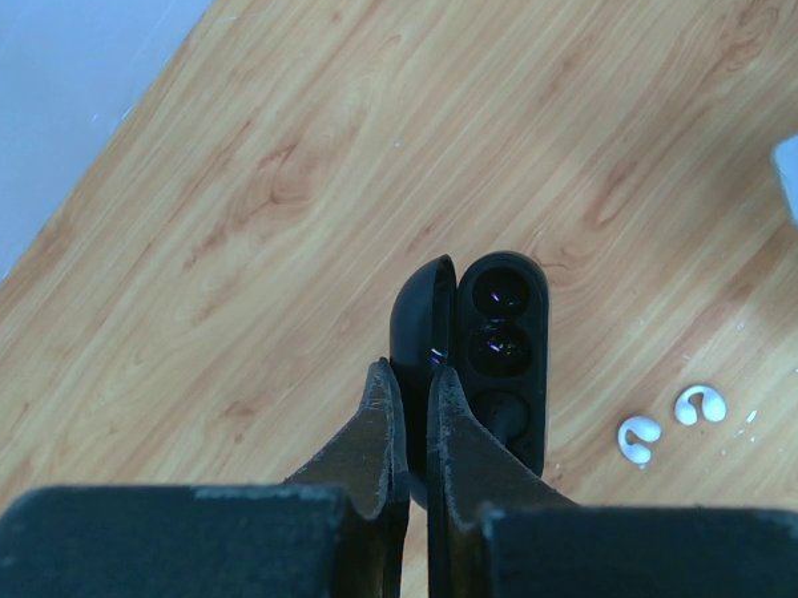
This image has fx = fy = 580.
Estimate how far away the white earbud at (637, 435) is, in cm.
36.1
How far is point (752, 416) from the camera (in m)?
0.342
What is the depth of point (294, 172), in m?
0.427
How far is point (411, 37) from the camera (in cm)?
41.2
